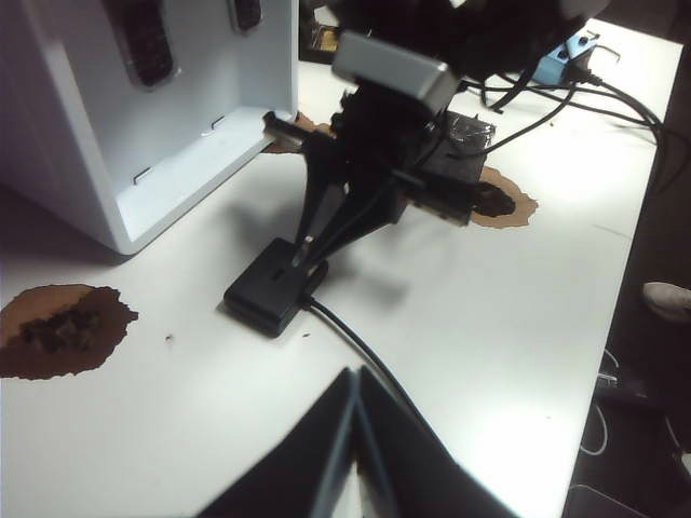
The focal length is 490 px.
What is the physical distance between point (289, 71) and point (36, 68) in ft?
0.853

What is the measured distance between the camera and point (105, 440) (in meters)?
0.323

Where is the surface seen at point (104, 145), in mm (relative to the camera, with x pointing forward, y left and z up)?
(392, 199, 92)

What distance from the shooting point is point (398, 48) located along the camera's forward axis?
0.955 feet

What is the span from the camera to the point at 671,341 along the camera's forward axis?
47.26 inches

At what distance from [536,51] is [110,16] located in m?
0.274

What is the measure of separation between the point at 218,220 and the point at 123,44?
15.6cm

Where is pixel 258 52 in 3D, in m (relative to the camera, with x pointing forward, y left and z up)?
(0.484, 0.095, 0.205)

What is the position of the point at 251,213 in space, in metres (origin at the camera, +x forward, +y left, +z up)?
(0.446, 0.095, 0.043)

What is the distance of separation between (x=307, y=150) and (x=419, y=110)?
0.278ft

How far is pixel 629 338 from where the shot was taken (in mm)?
1218

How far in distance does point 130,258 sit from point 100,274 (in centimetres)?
2.5

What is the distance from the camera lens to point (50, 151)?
34.2 centimetres

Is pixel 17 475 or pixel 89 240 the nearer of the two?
pixel 17 475

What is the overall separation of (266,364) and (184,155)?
225mm

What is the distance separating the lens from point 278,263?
0.384 meters

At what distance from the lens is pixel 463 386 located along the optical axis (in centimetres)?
35.1

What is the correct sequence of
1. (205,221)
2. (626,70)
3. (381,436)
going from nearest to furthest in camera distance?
(381,436) < (205,221) < (626,70)

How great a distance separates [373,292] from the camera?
397 mm

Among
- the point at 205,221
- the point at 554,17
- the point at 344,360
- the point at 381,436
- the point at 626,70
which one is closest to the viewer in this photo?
the point at 381,436

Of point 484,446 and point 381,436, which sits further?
point 484,446

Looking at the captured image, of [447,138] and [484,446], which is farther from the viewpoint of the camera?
[447,138]

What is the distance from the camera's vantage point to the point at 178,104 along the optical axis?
1.443 ft
